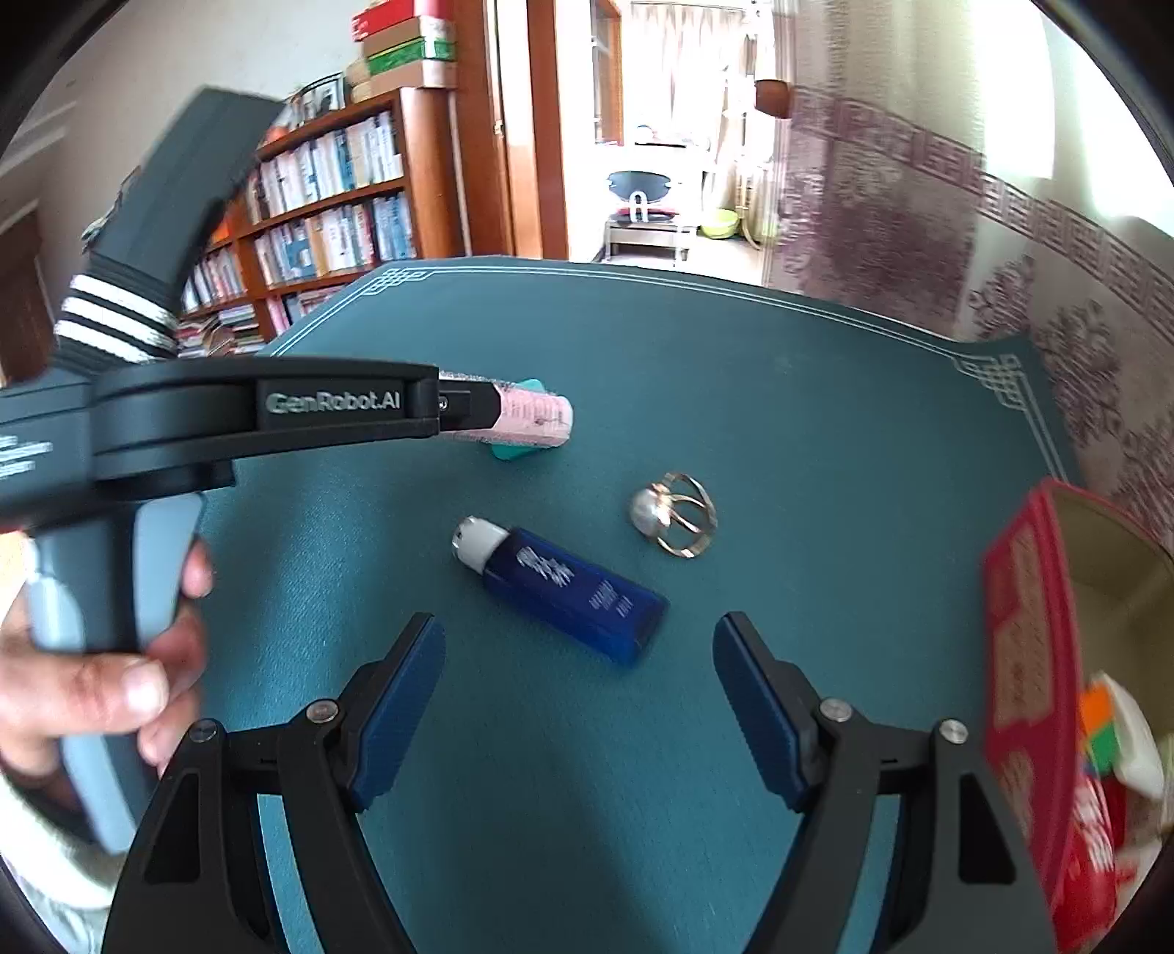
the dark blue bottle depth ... 15.4 centimeters
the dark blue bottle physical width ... 2.6 centimeters
